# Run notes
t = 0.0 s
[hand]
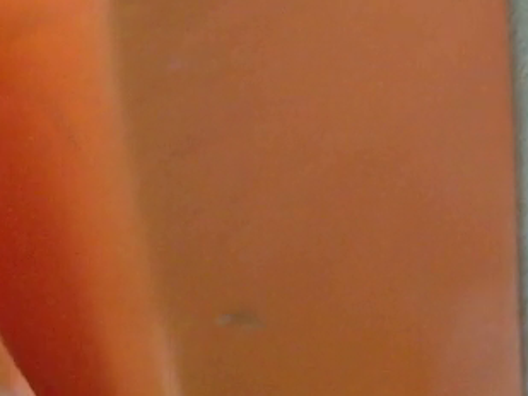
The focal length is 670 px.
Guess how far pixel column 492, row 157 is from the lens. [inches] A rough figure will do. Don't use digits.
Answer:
four inches
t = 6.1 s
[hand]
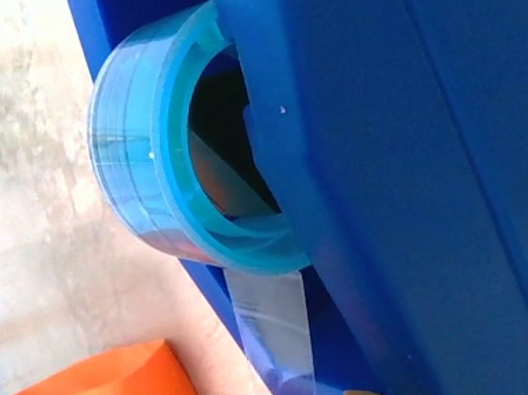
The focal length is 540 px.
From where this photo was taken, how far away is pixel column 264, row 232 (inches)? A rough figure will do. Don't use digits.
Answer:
three inches
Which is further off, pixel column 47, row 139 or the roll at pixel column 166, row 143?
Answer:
pixel column 47, row 139
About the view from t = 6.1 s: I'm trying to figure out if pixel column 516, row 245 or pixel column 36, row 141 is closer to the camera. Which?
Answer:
pixel column 516, row 245
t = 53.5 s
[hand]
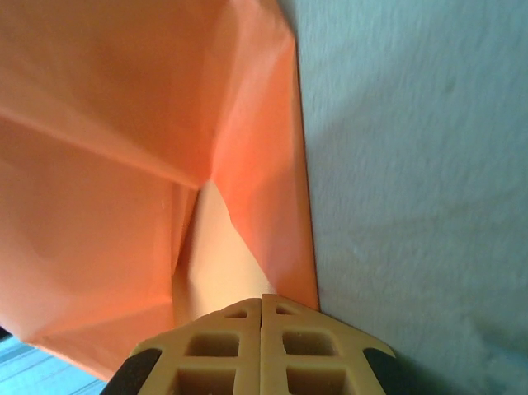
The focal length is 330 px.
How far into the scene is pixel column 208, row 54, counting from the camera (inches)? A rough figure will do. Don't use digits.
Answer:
three inches
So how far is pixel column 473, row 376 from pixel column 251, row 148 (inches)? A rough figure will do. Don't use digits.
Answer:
two inches
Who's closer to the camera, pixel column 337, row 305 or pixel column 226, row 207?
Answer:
pixel column 337, row 305
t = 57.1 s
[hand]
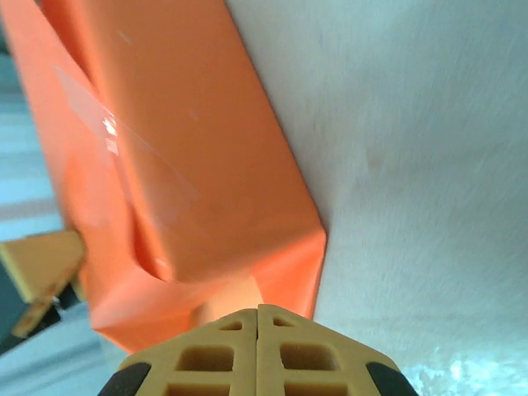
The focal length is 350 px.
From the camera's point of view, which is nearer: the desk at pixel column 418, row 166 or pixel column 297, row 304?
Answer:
the desk at pixel column 418, row 166
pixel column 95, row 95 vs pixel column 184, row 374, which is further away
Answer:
pixel column 95, row 95
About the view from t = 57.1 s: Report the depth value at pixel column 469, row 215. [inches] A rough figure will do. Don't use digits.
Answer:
four inches
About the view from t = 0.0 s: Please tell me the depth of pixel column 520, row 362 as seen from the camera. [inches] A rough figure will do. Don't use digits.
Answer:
five inches
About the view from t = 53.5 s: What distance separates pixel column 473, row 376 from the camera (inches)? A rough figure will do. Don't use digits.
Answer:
two inches
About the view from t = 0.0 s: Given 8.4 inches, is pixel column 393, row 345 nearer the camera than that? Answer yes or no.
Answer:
yes
